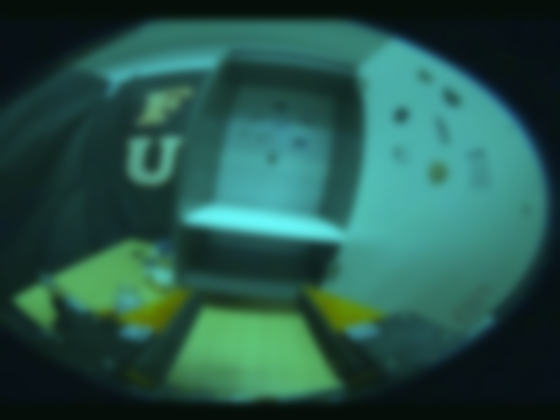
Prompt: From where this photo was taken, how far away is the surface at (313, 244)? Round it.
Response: 29 in

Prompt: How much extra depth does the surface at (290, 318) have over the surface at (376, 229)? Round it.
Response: 6 in

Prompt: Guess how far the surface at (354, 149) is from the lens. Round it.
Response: 20 in

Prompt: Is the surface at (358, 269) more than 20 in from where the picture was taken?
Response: no

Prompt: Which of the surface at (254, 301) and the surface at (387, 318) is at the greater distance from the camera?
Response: the surface at (254, 301)

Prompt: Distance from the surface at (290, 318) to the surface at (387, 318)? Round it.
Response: 19 in

